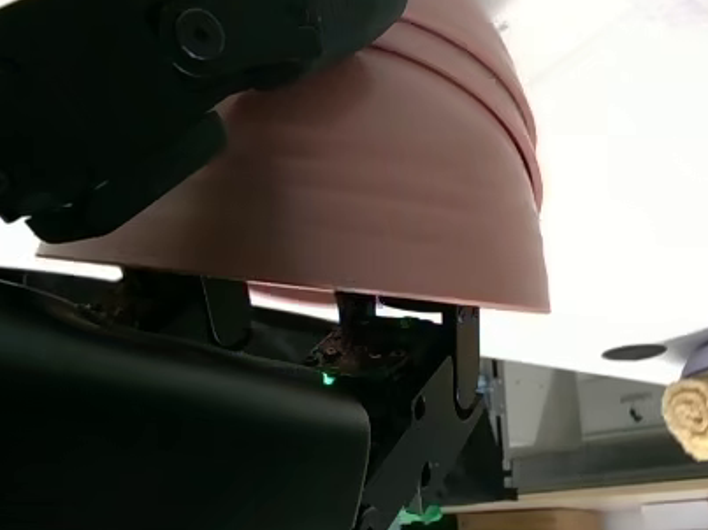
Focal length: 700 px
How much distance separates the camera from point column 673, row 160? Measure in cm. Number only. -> 31.7
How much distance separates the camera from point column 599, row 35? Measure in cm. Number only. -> 24.3
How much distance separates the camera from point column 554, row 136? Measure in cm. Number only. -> 30.3
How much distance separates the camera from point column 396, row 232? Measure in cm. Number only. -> 13.4
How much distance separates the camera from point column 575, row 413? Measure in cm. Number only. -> 183.6
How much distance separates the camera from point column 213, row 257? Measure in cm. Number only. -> 13.1
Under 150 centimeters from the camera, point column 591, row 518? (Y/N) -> N
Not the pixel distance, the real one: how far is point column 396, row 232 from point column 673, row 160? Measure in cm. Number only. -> 23.6
